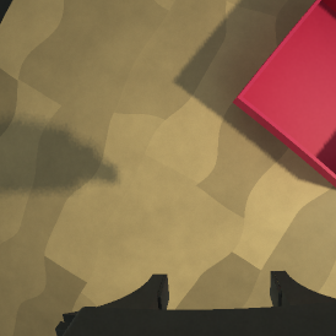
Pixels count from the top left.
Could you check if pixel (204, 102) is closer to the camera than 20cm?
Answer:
no
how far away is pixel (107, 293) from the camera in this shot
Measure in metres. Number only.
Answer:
0.336
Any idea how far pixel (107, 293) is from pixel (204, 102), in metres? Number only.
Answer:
0.216
